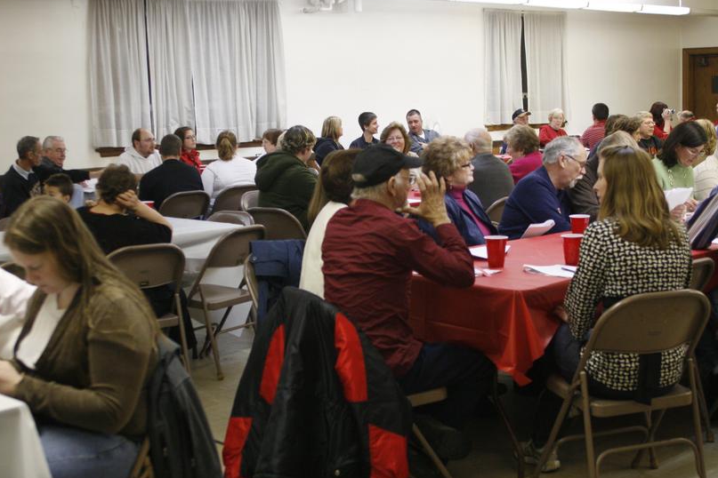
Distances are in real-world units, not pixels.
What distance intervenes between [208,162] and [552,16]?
247 inches

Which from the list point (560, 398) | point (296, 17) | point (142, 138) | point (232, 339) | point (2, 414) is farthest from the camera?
point (296, 17)

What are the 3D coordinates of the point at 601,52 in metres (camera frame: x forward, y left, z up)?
(15.24, -3.76, 2.90)

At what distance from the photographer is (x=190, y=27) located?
1024 centimetres

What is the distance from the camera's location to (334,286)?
322cm

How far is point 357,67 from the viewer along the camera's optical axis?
11.8 metres

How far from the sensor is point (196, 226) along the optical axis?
540 centimetres

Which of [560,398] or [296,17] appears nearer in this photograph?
[560,398]

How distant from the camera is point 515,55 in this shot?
45.1 feet

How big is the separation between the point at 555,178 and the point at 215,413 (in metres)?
1.90

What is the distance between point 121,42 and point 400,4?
3923 millimetres

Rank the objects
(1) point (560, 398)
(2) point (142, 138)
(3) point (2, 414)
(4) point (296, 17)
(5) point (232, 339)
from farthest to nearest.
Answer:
1. (4) point (296, 17)
2. (2) point (142, 138)
3. (5) point (232, 339)
4. (1) point (560, 398)
5. (3) point (2, 414)

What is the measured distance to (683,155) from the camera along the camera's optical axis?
5054 mm

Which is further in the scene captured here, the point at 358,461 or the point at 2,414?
the point at 358,461

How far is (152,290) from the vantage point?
4553 millimetres

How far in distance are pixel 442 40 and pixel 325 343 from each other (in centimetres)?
1030

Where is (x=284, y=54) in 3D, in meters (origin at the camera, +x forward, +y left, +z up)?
(11.08, 0.84, 2.07)

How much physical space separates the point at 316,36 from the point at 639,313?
29.2 ft

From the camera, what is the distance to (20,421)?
6.66 ft

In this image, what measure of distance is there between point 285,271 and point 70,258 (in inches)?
65.8

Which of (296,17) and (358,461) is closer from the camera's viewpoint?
(358,461)

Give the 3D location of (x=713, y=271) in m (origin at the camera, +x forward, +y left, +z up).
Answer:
(3.68, -1.34, -0.12)

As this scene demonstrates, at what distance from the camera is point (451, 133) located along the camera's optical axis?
13046 mm
